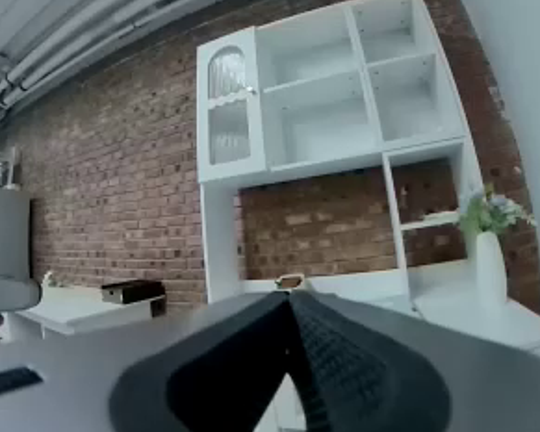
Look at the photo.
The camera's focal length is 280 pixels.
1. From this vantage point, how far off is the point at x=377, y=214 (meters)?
1.140 meters
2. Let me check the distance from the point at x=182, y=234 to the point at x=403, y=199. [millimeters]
1113 millimeters
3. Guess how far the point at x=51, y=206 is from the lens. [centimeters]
205.8 centimeters
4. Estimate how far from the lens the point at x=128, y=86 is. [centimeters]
174.5 centimeters
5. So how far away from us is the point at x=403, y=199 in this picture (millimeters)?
1099 millimeters
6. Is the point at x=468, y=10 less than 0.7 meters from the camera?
no
